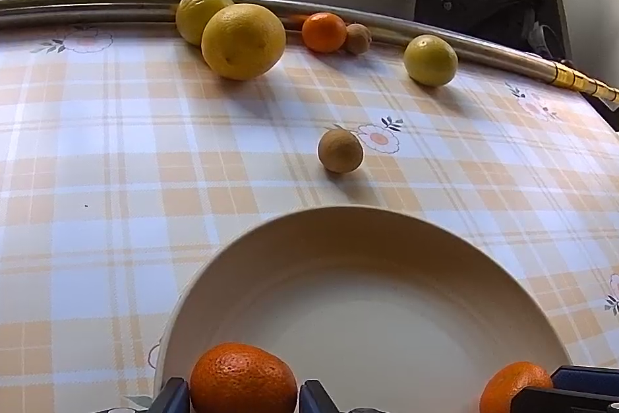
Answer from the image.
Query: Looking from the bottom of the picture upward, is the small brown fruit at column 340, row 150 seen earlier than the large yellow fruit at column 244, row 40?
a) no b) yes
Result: b
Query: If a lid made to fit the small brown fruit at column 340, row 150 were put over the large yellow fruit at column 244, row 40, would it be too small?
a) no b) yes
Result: b
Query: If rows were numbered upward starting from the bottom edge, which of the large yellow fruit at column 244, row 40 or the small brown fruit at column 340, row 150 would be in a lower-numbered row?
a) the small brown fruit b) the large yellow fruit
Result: a
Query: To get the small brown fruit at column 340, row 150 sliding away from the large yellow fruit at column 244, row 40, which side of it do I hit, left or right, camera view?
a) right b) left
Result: b
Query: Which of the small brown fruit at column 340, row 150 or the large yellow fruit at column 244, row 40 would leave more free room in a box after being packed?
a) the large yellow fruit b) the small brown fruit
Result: b
